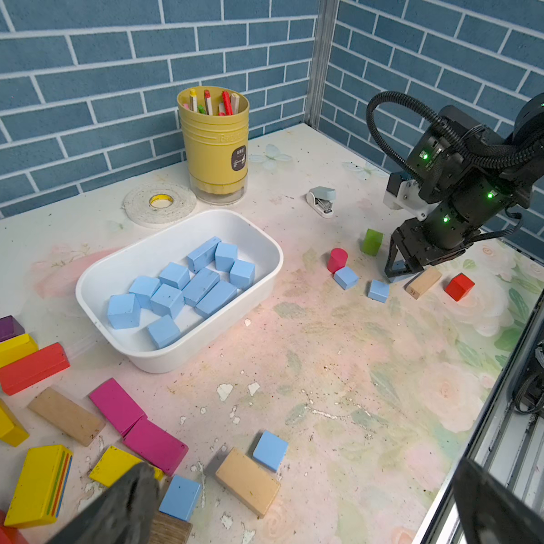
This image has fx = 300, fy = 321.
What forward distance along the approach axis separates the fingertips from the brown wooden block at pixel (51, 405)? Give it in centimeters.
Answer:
roughly 17.6cm
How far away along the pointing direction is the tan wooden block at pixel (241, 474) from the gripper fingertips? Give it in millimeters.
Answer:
roughly 126mm
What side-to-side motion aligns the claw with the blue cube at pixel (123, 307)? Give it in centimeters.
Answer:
left: 22.2cm
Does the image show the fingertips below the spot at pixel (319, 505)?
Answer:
no
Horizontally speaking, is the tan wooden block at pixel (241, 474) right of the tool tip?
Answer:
no
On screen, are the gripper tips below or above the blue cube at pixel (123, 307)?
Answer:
below
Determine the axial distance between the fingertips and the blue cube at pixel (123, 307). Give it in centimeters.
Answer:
roughly 26.8cm
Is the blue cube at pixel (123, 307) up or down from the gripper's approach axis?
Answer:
down
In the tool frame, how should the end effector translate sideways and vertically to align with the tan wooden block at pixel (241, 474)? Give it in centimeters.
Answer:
left: 5.9cm; down: 19.3cm
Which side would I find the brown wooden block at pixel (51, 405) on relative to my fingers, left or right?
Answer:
left
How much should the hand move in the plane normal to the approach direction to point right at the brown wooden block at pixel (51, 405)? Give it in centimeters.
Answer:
left: 26.8cm; down: 15.9cm
